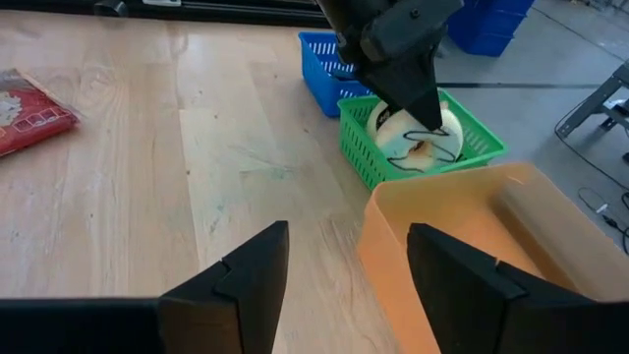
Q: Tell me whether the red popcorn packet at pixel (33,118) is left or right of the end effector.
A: From what I can see, left.
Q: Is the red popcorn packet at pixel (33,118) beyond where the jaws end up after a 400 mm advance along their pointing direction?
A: No
